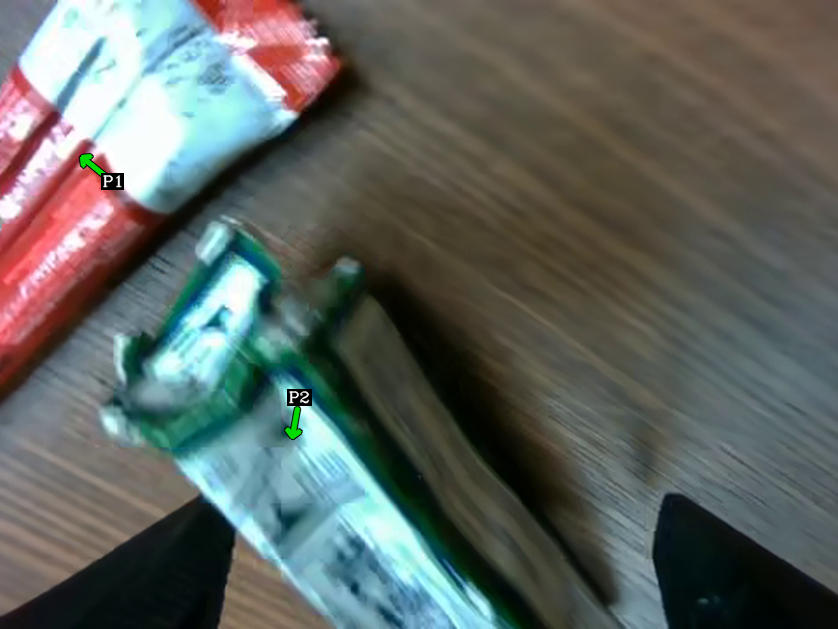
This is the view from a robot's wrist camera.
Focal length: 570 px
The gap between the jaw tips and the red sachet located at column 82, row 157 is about 77 mm.
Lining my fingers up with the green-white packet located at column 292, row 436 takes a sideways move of 18 mm to the left.
